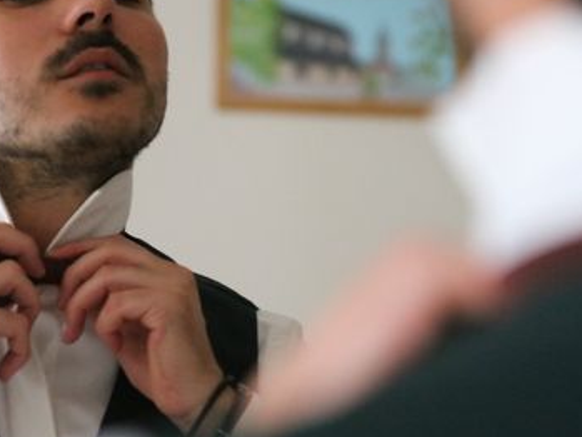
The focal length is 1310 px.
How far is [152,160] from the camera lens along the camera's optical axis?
1.19 m

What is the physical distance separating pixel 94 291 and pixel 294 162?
229mm

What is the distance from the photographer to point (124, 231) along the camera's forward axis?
1166 mm

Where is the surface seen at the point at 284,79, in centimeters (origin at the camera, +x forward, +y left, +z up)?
(123, 1, 13)

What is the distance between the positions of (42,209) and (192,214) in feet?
0.44

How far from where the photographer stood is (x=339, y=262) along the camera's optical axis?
1.21 m

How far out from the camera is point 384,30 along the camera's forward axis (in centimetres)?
125

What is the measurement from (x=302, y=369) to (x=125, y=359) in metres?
0.72

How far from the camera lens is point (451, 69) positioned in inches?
49.8

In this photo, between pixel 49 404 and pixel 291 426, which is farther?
pixel 49 404

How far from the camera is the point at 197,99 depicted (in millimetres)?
1209

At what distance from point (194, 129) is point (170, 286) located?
0.49ft

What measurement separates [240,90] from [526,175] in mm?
841

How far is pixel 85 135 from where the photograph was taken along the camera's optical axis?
3.82 ft

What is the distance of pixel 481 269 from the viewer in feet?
1.30

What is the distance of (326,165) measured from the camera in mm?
1232

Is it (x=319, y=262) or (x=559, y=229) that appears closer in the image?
(x=559, y=229)

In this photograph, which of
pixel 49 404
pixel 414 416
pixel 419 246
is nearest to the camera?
pixel 414 416

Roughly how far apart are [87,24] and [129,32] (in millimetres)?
41

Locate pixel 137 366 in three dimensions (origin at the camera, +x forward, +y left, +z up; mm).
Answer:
(1138, 133, -128)

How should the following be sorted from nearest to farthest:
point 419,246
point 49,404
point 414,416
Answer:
point 414,416 → point 419,246 → point 49,404

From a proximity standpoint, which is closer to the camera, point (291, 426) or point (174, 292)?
point (291, 426)

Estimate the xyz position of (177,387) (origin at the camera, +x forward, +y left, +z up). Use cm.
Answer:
(114, 10, -15)
